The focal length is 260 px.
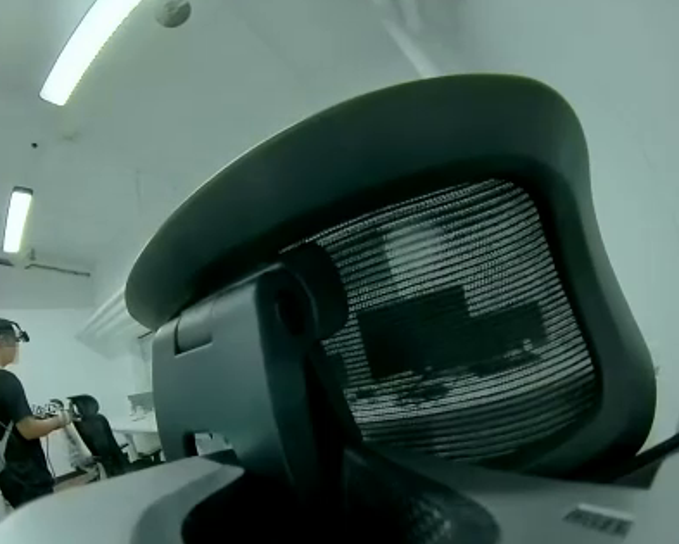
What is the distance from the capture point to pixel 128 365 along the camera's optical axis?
2788mm

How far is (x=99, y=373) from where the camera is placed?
2612 millimetres

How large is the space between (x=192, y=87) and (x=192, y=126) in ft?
1.295

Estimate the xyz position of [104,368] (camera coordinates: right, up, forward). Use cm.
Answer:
(-339.7, -132.2, 271.1)

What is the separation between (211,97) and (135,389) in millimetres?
3590

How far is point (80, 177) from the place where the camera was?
182.8 cm

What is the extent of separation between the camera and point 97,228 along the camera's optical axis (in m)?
2.464

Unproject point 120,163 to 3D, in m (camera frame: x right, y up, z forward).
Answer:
(-2.069, 1.141, 1.960)

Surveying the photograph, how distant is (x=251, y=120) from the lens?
2.159 meters

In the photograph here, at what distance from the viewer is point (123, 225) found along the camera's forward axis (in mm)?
2628

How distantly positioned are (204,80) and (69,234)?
2.570 meters

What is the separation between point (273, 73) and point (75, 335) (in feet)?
13.296

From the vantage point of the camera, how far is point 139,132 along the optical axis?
1.804 metres

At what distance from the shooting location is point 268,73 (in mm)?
1849

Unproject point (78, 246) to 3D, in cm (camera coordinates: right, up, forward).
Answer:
(-343.6, 47.8, 250.8)

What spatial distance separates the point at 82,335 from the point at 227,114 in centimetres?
350.1

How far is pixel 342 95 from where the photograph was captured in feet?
6.153
